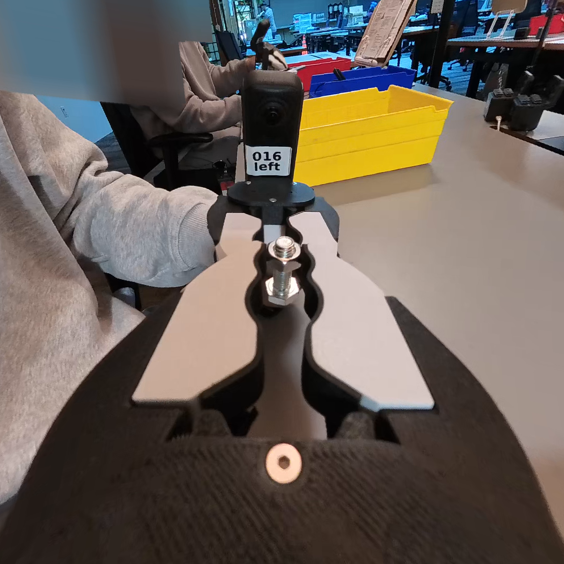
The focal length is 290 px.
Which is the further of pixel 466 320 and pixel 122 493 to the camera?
pixel 466 320

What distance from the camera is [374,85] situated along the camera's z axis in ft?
2.709

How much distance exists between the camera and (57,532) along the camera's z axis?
1.79 inches

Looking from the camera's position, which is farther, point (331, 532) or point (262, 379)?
point (262, 379)

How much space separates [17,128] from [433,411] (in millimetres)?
385

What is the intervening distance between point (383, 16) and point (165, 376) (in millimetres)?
1554

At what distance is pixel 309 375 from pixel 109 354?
0.168 ft

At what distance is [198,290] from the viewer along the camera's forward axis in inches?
3.85

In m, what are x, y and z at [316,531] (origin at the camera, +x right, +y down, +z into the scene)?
(0.005, 0.036, 0.046)

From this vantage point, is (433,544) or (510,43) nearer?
(433,544)

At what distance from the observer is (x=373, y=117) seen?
44.1 centimetres

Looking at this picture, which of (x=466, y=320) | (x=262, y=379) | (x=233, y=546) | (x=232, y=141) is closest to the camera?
(x=233, y=546)

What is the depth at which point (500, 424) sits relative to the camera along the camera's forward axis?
0.206 feet

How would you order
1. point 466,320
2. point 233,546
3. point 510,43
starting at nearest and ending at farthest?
point 233,546 < point 466,320 < point 510,43

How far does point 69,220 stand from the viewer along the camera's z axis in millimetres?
345

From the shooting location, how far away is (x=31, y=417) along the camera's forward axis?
221 millimetres

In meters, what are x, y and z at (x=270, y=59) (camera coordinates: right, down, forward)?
(-0.041, -0.814, 1.002)

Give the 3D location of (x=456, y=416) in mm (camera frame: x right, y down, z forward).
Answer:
(37, 28, 64)

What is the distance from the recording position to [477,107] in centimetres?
76.5

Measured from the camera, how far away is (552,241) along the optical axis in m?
0.332

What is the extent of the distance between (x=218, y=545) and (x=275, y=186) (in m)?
0.237

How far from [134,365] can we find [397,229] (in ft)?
1.248

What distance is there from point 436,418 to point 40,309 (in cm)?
33.5
